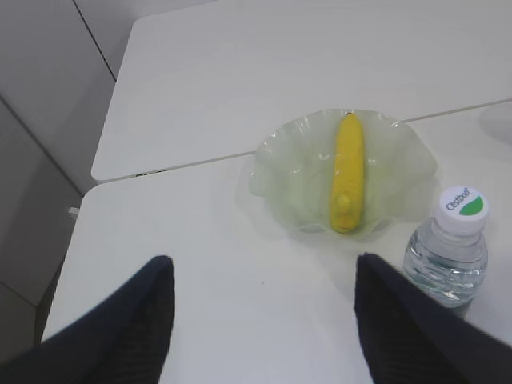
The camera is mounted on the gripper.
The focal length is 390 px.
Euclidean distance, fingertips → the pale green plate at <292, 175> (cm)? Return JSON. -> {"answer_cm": 42.1}
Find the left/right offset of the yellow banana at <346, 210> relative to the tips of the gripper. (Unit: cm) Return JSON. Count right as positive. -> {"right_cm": 8.5}
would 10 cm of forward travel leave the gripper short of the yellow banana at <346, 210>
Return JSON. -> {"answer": true}
